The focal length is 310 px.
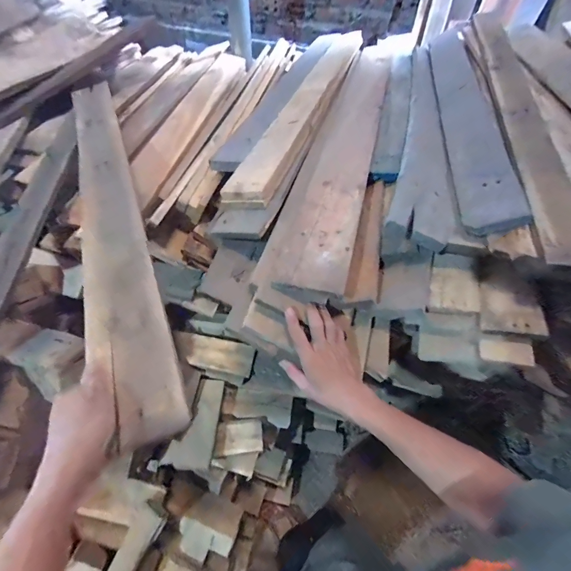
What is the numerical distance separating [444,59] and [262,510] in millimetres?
1664

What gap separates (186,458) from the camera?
0.814m

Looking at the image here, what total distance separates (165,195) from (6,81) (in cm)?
70.5

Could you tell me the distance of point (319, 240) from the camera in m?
0.552

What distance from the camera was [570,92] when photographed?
31.29 inches

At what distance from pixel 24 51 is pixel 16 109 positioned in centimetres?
26.4

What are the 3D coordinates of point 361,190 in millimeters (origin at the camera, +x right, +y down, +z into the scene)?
(152, -191, 630)

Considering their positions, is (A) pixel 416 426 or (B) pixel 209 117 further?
(B) pixel 209 117

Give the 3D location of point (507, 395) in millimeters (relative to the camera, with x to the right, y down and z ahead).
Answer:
(527, 260, 742)

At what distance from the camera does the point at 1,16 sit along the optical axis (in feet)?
3.466

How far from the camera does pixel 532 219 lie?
20.09 inches

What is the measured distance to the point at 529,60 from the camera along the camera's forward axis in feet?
2.908

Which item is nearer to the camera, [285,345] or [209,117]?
[285,345]

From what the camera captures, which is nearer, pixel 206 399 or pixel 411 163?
pixel 411 163

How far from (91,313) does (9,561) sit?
0.279 m

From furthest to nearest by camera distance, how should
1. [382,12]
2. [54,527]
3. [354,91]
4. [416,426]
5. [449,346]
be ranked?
[382,12]
[354,91]
[449,346]
[416,426]
[54,527]

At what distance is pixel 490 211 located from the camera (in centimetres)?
54.4

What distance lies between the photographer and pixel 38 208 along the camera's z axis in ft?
2.250

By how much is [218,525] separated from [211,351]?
443 millimetres

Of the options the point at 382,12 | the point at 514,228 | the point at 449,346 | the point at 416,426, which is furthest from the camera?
the point at 382,12

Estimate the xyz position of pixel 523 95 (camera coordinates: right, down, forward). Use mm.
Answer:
(568, -453, 745)

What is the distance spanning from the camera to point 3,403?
68.8 centimetres

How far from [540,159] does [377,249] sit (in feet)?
1.131
